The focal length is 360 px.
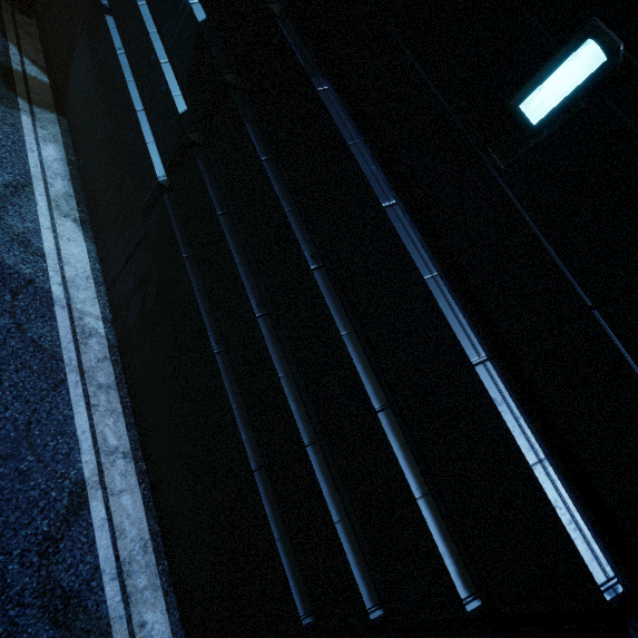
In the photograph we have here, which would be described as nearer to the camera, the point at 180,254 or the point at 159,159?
the point at 180,254

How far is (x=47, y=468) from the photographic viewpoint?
5373 mm

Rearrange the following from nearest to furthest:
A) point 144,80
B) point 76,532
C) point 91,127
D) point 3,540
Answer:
point 3,540
point 76,532
point 144,80
point 91,127

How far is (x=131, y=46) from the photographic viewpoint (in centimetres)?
617

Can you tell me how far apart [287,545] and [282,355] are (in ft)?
6.67

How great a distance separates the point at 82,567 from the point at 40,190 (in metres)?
6.99

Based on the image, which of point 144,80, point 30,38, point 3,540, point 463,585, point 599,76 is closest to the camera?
point 599,76

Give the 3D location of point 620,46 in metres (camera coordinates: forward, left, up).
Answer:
(2.03, -1.80, 1.63)

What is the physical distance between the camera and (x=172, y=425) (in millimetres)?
5683

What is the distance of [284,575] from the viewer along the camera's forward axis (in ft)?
12.5

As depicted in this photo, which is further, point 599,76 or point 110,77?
point 110,77

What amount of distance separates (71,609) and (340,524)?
13.5ft

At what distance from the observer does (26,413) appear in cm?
553

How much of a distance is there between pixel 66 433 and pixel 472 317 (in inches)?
244

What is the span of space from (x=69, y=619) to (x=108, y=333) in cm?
430

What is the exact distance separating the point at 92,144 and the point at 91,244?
7.12ft

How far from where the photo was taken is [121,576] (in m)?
5.31

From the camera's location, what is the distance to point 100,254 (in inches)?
295

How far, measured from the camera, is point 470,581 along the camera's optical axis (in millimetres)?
2658

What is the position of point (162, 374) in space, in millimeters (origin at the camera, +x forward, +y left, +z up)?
(5887, 2525, -896)

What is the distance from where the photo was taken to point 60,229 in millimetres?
7417

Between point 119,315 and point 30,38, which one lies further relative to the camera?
point 30,38

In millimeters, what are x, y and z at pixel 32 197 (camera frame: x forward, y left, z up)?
(7368, 5706, 2433)
